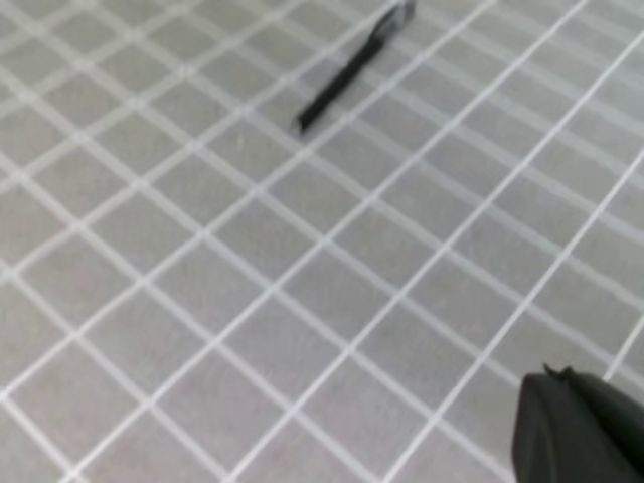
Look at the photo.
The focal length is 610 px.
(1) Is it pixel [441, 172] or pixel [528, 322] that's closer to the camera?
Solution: Pixel [528, 322].
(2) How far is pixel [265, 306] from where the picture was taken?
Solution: 12.3 inches.
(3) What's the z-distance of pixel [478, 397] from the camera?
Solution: 11.4 inches.
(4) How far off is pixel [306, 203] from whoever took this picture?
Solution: 13.9 inches.
